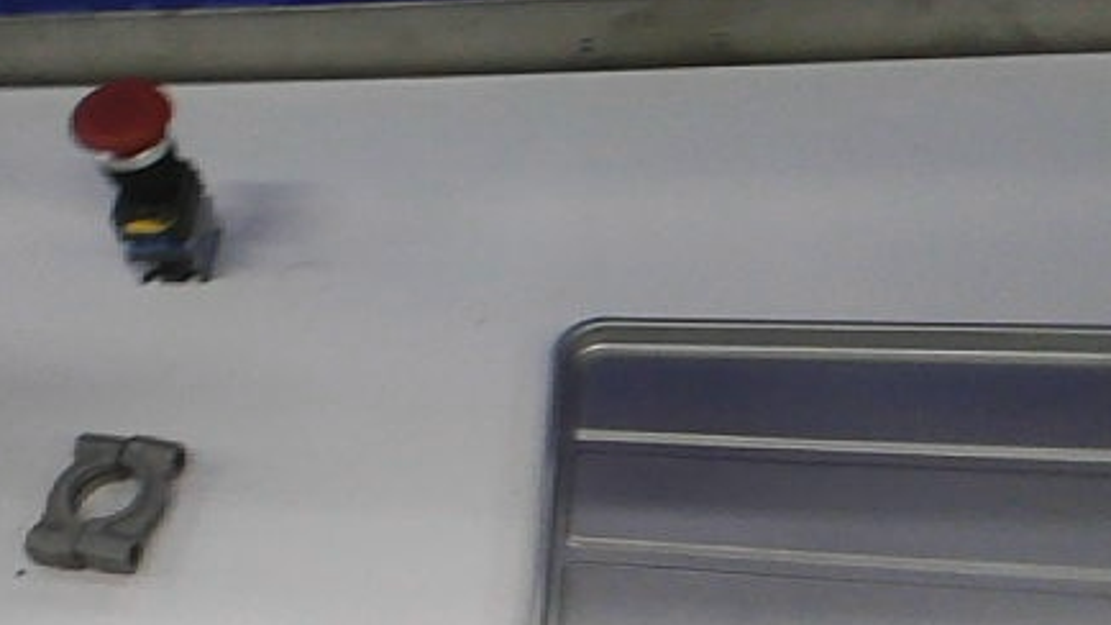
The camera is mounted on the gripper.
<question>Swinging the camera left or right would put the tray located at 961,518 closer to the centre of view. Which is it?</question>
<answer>Right</answer>
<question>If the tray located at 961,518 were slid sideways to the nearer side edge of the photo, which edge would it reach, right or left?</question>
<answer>Right</answer>
